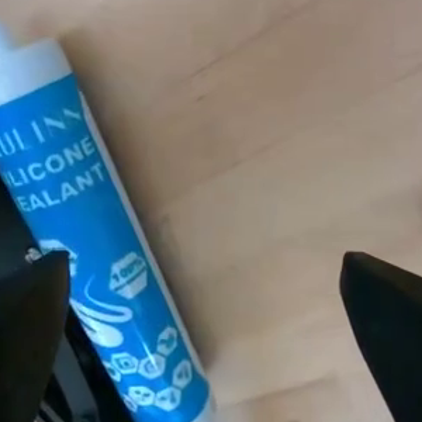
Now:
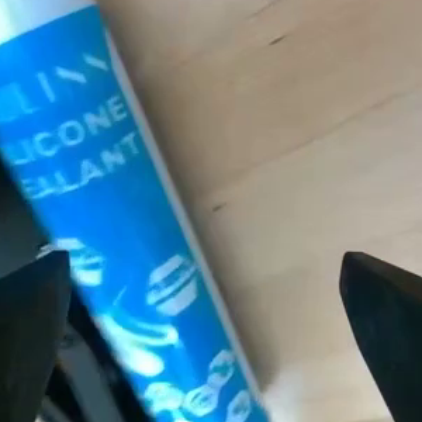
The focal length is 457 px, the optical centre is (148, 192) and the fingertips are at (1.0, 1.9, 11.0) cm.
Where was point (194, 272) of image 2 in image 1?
[145, 266]
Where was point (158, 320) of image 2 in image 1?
[118, 302]
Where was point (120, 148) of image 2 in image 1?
[90, 174]
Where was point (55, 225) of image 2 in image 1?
[41, 230]
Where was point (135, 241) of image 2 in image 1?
[101, 242]
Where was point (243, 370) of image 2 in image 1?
[186, 344]
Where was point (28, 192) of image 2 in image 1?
[22, 205]
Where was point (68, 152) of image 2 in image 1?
[52, 177]
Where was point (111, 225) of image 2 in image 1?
[83, 230]
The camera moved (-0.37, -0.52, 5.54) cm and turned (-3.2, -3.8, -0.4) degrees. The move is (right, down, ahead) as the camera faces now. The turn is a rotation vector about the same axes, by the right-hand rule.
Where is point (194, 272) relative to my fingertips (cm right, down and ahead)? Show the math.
In image 1: (145, 266)
Lens distortion: small
With the camera's turn undone = (145, 266) rotated by (3.2, 3.8, 0.4) degrees = (175, 240)
Shift in y = 240 - 272 = -32 px
Pixels from centre = 240 - 192 = 48 px
Depth = (focal length * move down - pixels from centre * move ahead) / shift = (457 * (-0.52) - 48 * 5.54) / (-32) = (-237.64 - 265.92) / (-32) = -503.56 / (-32) = 15.7 cm
Right of the camera = (x - centre x) * depth / focal length = (194 - 148) * 15.7 / 457 = 1.6 cm
Down from the camera = (y - centre y) * depth / focal length = (272 - 192) * 15.7 / 457 = 2.7 cm
From the fingertips = (right, down, depth) - fingertips = (1.6, 2.7, 15.7) - (1.0, 1.9, 11.0) = (0.6, 0.8, 4.7) cm
Between the fingers? no
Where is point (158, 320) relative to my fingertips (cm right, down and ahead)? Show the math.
In image 1: (118, 302)
Lens distortion: small
With the camera's turn undone = (118, 302) rotated by (3.2, 3.8, 0.4) degrees = (148, 275)
Shift in y = 275 - 320 = -45 px
Pixels from centre = 275 - 192 = 83 px
Depth = (focal length * move down - pixels from centre * move ahead) / shift = (457 * (-0.52) - 83 * 5.54) / (-45) = (-237.64 - 459.82) / (-45) = -697.46 / (-45) = 15.5 cm
Right of the camera = (x - centre x) * depth / focal length = (158 - 148) * 15.5 / 457 = 0.3 cm
Down from the camera = (y - centre y) * depth / focal length = (320 - 192) * 15.5 / 457 = 4.3 cm
From the fingertips = (right, down, depth) - fingertips = (0.3, 4.3, 15.5) - (1.0, 1.9, 11.0) = (-0.7, 2.4, 4.5) cm
Between the fingers? no
